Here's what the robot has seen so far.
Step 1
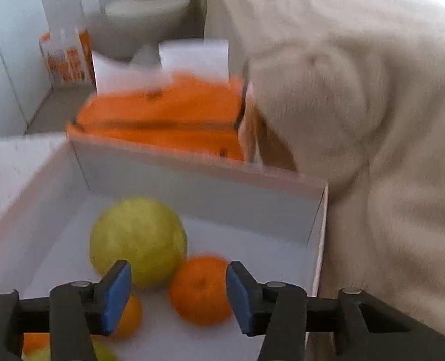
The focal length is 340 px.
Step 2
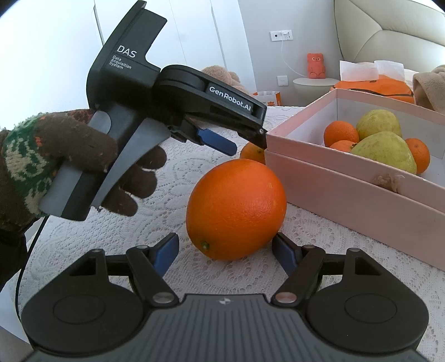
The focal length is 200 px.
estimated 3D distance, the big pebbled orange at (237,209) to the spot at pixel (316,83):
140.7 cm
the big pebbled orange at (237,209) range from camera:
11.1 cm
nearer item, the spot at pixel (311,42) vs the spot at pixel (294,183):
the spot at pixel (294,183)
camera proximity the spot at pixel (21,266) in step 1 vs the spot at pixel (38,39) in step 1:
the spot at pixel (21,266) in step 1
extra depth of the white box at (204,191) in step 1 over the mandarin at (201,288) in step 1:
4.9 cm
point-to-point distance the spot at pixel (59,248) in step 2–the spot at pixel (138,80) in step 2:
23.9 cm
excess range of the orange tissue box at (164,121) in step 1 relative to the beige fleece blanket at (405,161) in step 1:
7.8 cm
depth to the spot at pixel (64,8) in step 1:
135.6 cm
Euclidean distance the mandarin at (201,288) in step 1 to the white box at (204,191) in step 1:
7.3 cm
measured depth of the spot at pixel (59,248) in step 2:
20.2 cm
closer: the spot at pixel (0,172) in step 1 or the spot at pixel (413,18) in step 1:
the spot at pixel (0,172) in step 1
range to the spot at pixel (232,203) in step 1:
23.9 cm
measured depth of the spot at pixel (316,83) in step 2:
116.1 cm
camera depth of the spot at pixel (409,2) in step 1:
77.6 cm
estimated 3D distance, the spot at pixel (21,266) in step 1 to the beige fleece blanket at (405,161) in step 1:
26.0 cm
